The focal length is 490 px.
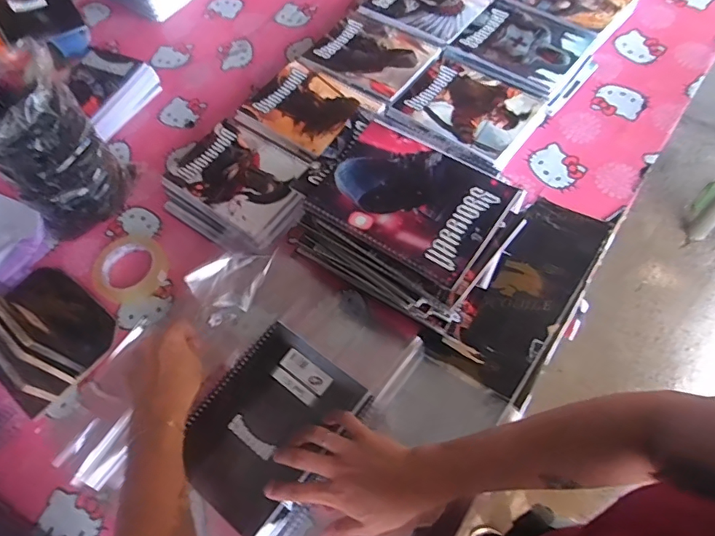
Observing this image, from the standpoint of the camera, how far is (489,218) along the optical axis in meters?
0.54

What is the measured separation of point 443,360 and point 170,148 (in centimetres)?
60.3

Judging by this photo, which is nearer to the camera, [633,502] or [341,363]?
[633,502]

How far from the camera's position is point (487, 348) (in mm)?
654

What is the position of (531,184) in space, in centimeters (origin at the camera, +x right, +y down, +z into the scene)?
(27.6, -13.2, 77.9)

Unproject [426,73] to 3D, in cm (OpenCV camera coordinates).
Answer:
(11.8, -33.3, 84.0)

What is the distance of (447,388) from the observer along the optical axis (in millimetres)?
629

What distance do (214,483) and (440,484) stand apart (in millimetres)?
251

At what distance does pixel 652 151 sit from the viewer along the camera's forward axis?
795 mm

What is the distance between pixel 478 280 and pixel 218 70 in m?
0.71

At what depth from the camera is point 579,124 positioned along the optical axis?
0.83m

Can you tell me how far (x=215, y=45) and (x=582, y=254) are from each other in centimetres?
81.7

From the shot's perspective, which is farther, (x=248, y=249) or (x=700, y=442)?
(x=248, y=249)

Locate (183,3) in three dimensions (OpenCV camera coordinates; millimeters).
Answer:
(-379, -577, 1072)

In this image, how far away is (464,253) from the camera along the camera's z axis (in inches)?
20.74

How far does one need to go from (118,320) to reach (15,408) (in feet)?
0.56

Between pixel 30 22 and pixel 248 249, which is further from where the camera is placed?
pixel 30 22

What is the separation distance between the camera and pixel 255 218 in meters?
0.72

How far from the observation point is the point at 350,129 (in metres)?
0.63

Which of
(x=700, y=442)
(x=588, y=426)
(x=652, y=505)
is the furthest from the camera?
(x=588, y=426)

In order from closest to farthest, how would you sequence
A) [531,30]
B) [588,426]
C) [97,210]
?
[588,426]
[97,210]
[531,30]

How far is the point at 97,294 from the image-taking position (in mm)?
733

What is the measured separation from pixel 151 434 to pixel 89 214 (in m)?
0.46
